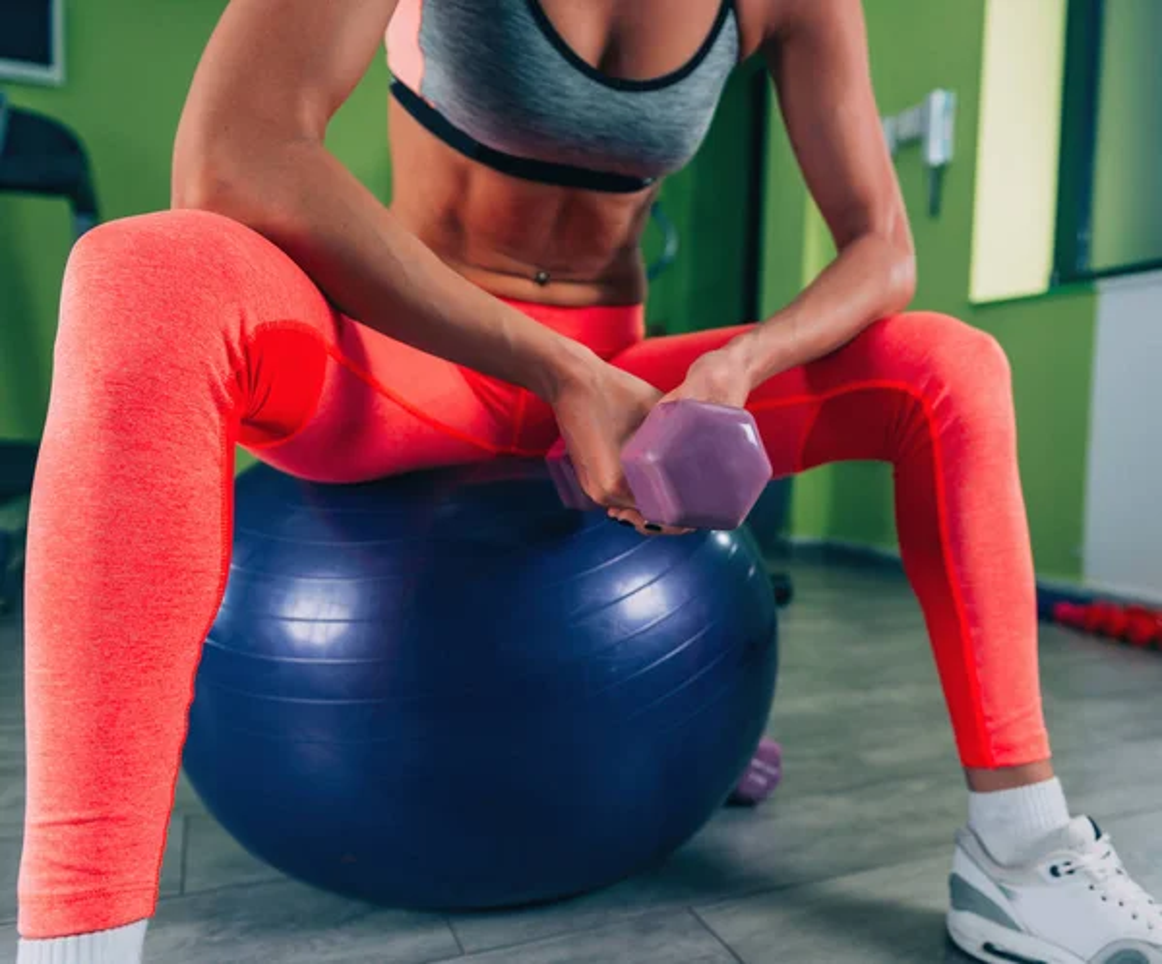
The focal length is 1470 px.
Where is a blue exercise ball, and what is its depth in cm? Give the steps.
Location: (475, 684)
Endpoints: (196, 690), (771, 684)
Apparent span = √((771 - 196)² + (690 - 684)²) = 575 px
Physical span ≈ 54.0 cm
Distance from the camera = focal length · physical span / apparent span = 1470 · 54.0 / 575 = 138.1 cm
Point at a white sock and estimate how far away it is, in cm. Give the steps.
Location: (1017, 817)
Endpoints: (973, 831), (1064, 802)
Apparent span = √((1064 - 973)² + (831 - 802)²) = 96 px
Physical span ≈ 9.0 cm
Distance from the camera = focal length · physical span / apparent span = 1470 · 9.0 / 96 = 137.8 cm
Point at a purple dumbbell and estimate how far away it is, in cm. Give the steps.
Location: (684, 467)
Endpoints: (552, 479), (767, 459)
Apparent span = √((767 - 552)² + (479 - 459)²) = 216 px
Physical span ≈ 16.8 cm
Distance from the camera = focal length · physical span / apparent span = 1470 · 16.8 / 216 = 114.3 cm
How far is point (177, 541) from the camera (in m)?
1.083
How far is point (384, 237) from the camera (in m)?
1.221
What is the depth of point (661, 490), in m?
1.141
